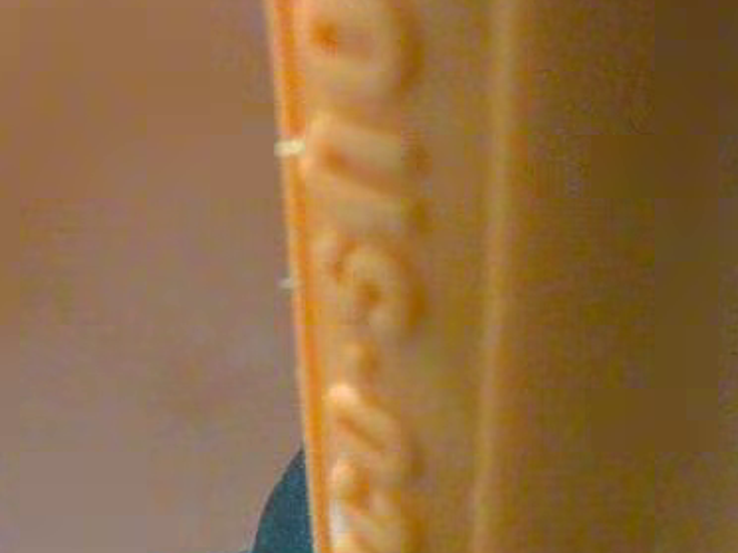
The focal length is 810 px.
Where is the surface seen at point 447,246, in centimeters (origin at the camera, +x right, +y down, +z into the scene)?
(0.5, -0.2, 5.4)

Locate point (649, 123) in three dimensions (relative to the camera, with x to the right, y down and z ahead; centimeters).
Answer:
(1.7, -0.9, 4.7)

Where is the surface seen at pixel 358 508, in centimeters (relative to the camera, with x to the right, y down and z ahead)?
(-0.1, 1.9, 6.6)

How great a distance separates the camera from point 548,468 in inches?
2.21

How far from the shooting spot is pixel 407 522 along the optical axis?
0.207 feet

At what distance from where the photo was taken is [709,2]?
0.04 meters

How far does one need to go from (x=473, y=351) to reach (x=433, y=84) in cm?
1.8

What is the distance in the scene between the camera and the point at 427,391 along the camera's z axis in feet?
0.19

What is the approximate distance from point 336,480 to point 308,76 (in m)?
0.03

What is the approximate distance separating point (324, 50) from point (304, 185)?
11 millimetres

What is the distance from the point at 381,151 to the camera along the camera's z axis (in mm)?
55

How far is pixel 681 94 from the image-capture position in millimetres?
46

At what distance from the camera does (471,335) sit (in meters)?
0.06

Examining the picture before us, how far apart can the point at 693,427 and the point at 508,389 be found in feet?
0.04

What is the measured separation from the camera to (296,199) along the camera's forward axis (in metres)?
0.06

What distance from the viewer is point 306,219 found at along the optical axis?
0.06 m

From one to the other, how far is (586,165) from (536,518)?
0.03 metres
